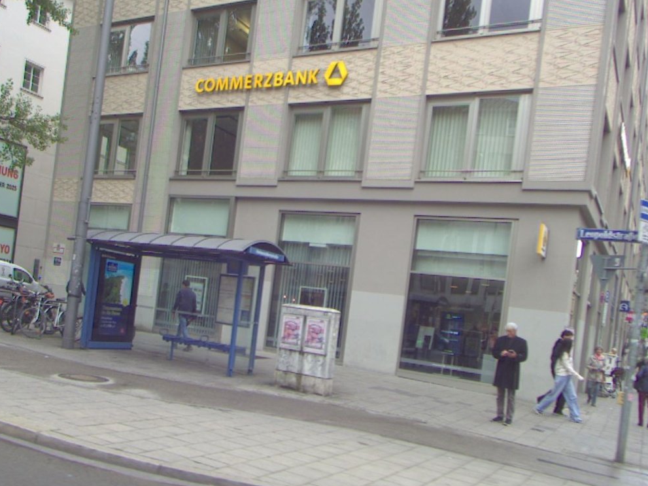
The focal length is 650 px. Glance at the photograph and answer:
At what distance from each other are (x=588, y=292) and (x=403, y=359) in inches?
243

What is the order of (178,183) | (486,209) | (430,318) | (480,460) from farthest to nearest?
(430,318) → (178,183) → (486,209) → (480,460)

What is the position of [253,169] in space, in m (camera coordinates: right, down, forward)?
(-2.21, -2.19, 20.32)

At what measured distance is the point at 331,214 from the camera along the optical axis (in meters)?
19.2

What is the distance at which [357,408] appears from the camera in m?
11.0

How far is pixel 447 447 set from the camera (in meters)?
8.75

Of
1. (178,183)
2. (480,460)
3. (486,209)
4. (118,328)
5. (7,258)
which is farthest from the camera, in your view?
(7,258)

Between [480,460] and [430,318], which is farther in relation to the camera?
[430,318]

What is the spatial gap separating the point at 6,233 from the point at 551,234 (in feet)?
86.5

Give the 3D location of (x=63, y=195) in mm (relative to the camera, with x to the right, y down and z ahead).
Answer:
(-9867, -1762, 24038)

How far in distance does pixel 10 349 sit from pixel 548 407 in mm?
11224

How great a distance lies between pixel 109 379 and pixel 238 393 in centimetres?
215

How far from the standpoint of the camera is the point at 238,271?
13.8 m

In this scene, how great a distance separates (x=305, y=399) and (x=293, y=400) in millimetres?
523

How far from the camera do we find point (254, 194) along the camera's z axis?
20182 mm

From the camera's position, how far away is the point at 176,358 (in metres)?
14.6

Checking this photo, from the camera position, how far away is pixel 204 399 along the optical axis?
9.50m

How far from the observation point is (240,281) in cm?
1286

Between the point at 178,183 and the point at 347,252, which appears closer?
the point at 347,252

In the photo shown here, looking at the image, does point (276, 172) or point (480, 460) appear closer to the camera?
point (480, 460)

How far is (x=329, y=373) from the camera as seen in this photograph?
38.8ft

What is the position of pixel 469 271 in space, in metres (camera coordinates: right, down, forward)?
(3.93, 0.77, 17.91)

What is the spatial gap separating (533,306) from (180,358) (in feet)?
28.5
